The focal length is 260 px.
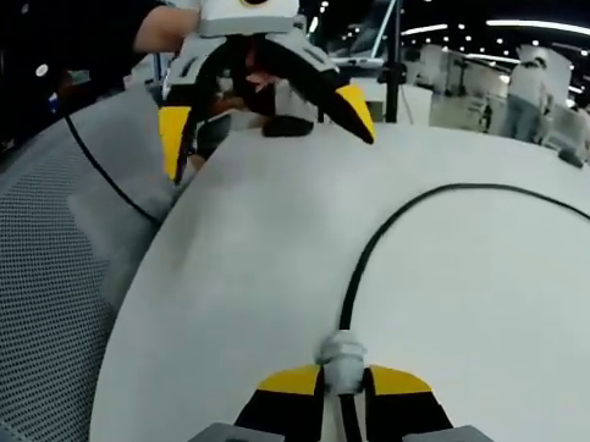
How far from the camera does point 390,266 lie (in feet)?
0.579

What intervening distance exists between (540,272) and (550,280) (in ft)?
0.041

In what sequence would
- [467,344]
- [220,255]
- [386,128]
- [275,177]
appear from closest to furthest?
[467,344] → [220,255] → [275,177] → [386,128]

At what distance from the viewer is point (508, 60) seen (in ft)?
9.720

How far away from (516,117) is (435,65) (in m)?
2.509

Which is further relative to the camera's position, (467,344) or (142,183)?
(142,183)

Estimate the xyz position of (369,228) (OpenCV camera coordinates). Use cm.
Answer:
(6.4, 0.7, 21.7)

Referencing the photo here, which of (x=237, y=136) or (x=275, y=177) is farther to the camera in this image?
(x=237, y=136)

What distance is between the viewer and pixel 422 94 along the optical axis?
1636mm

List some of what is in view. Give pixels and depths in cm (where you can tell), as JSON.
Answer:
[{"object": "gland", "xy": [342, 358], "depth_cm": 10.7}, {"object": "black cable", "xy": [354, 270]}]

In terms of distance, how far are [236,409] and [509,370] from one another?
156 millimetres

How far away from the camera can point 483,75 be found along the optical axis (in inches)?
139.01

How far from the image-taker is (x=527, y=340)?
10.3 centimetres

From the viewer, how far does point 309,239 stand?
0.692 ft

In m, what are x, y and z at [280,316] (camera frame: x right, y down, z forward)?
(-0.010, 0.058, 0.150)

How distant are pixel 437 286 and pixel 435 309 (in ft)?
0.070

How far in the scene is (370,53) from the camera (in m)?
0.471

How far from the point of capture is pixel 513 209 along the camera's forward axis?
228 millimetres
